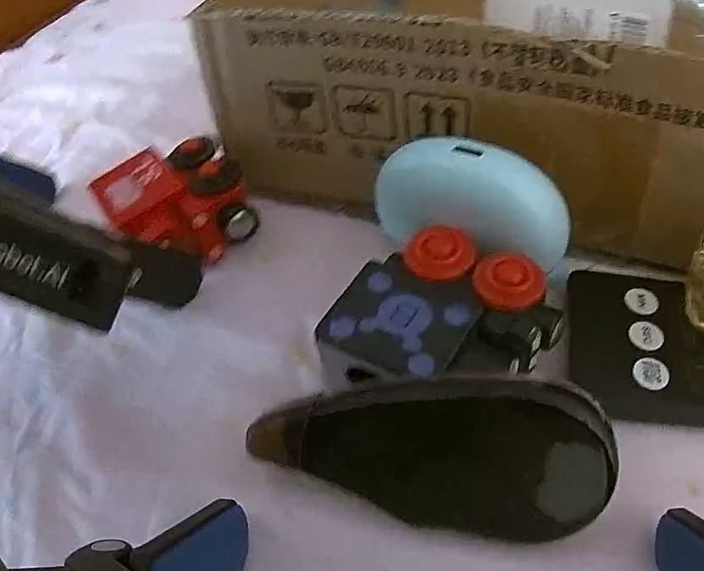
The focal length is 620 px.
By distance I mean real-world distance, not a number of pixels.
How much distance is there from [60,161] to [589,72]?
9.47 inches

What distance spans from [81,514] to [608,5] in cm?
27.7

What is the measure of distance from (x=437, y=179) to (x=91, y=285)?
3.70 inches

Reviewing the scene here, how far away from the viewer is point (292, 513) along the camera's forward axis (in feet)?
0.49

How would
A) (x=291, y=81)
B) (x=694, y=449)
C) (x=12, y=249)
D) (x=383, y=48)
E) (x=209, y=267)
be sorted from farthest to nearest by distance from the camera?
1. (x=209, y=267)
2. (x=291, y=81)
3. (x=383, y=48)
4. (x=694, y=449)
5. (x=12, y=249)

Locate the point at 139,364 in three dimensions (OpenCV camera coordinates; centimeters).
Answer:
(-6.8, 2.3, 19.2)

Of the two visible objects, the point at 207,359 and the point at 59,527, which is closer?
the point at 59,527

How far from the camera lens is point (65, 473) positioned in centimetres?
16.6

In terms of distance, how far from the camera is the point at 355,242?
0.22 metres

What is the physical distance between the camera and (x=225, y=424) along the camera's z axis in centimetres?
17.2

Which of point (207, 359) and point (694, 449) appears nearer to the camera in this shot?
point (694, 449)

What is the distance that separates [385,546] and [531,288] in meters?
0.07

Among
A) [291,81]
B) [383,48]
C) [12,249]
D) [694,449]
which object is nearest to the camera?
[12,249]

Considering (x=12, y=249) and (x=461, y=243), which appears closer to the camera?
(x=12, y=249)

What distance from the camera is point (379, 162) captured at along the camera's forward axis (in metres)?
0.21

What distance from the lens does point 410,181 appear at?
0.18m

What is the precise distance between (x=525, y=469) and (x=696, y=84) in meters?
0.11

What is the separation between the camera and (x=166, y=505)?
0.16 m

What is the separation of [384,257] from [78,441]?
4.53 inches

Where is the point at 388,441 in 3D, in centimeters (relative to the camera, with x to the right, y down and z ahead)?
(0.8, 3.5, 13.7)

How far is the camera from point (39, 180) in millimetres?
231

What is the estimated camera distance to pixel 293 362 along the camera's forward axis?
185 millimetres

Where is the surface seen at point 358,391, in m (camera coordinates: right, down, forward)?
(0.001, 0.024, 0.140)
